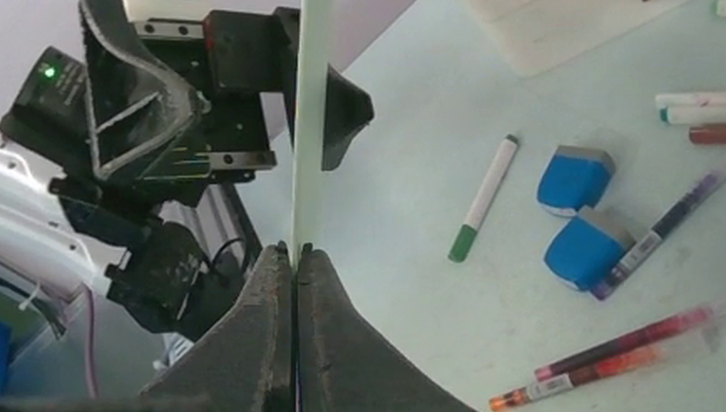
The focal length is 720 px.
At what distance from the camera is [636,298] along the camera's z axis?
49.1cm

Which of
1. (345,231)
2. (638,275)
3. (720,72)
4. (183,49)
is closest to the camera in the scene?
(183,49)

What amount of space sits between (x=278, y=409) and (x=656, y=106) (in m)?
0.56

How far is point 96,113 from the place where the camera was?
344 millimetres

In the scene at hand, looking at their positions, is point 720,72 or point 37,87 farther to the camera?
point 720,72

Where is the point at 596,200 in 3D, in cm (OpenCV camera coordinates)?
(17.1, -0.5, 54.9)

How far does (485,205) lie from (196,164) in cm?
31.8

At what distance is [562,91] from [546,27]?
5.7cm

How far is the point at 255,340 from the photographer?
92 millimetres

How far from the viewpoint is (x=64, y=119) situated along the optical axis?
0.43m

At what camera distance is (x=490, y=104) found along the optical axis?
2.255ft

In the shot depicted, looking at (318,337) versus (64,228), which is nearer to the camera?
(318,337)

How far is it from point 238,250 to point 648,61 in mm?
458

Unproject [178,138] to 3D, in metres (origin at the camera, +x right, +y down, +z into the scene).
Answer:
(-0.078, -0.029, 0.298)

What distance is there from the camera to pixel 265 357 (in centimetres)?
8.7

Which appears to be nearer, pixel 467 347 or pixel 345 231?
pixel 467 347

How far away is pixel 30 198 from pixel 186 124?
29.4cm

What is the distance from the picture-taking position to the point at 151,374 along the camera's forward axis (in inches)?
30.52

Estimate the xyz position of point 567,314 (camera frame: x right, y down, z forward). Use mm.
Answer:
(140, 74, 515)

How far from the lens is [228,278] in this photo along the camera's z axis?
75.1 cm

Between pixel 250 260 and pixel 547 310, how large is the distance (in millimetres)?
364

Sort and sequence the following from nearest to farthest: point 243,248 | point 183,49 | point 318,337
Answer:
1. point 318,337
2. point 183,49
3. point 243,248

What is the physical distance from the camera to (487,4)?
611 mm
